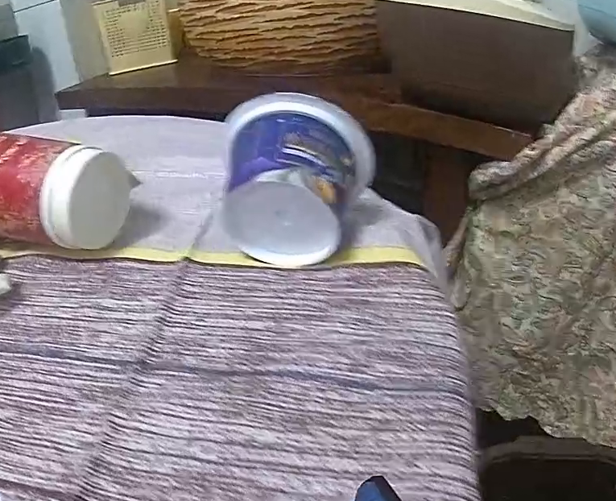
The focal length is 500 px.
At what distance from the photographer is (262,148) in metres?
0.254

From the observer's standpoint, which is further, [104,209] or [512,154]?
[512,154]

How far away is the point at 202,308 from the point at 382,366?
0.094 meters

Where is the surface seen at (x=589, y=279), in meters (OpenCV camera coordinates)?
(0.340, 0.016, 0.524)

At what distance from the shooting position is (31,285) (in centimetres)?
26.0

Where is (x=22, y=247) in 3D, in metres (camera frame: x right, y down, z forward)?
(-0.191, -0.008, 0.297)

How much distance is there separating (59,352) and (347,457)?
0.145 metres

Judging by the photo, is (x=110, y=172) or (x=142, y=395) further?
(x=110, y=172)

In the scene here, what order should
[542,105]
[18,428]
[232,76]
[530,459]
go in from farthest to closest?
[232,76] → [542,105] → [530,459] → [18,428]

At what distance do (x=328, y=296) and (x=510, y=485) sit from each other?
0.256 metres

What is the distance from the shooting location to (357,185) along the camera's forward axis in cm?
28.6

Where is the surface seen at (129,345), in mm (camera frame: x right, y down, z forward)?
(-83, 44, 219)

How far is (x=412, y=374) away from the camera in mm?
209

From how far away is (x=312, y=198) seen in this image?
243mm

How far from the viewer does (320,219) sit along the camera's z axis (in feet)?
0.828

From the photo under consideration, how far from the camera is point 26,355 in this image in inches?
8.26

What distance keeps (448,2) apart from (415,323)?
0.383 m

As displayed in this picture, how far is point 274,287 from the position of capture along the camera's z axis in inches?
10.26

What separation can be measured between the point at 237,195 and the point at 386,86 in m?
0.463

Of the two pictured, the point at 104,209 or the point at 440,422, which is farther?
the point at 104,209

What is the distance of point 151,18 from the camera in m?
0.835

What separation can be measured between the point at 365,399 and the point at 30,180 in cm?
21.3

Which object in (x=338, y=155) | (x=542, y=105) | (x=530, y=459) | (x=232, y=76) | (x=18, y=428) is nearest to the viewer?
(x=18, y=428)
